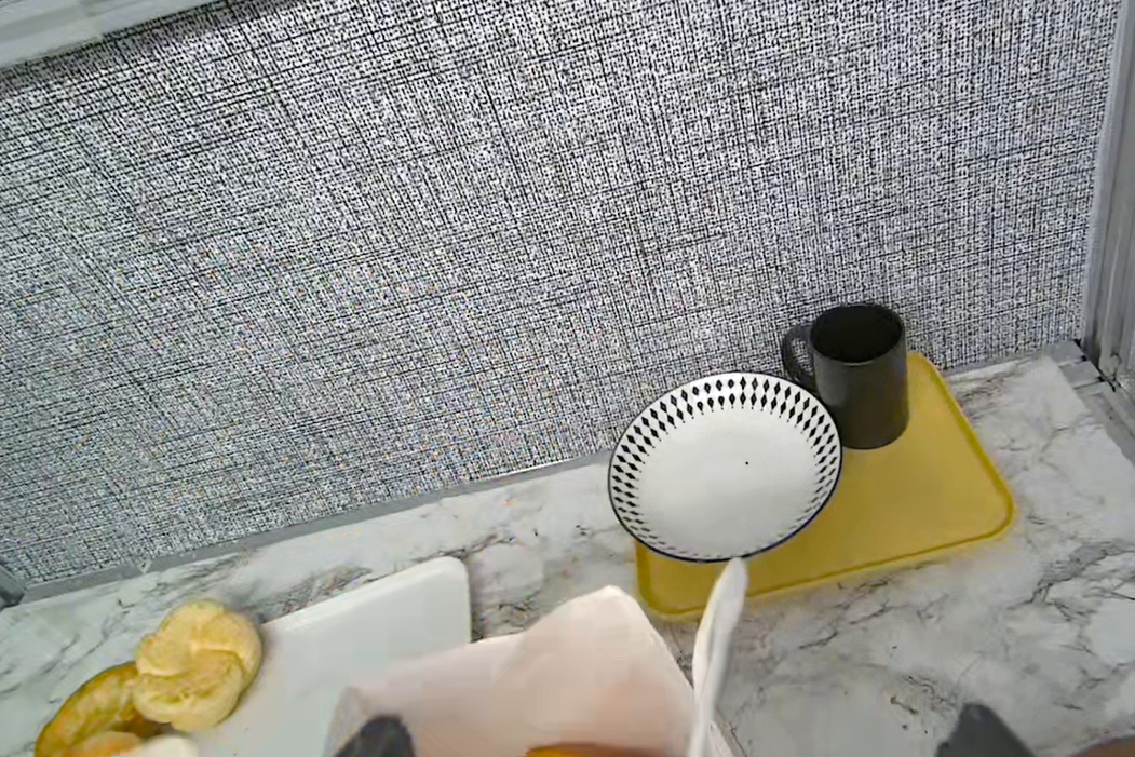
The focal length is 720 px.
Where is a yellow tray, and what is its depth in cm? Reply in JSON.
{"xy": [926, 499], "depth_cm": 61.5}
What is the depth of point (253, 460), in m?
0.76
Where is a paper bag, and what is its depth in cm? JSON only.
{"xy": [586, 679], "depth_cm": 32.0}
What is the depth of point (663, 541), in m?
0.63
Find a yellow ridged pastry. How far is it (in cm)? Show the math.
Position in the image: (198, 657)
Edges: (146, 636), (240, 695)
Size in pixels = √((240 - 146)² + (695 - 636)²) = 111 px
Real size ≈ 9.7 cm
Distance from the camera = focal length × real size / size in pixels = 720 × 9.7 / 111 = 62.9 cm
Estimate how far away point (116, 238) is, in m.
0.61
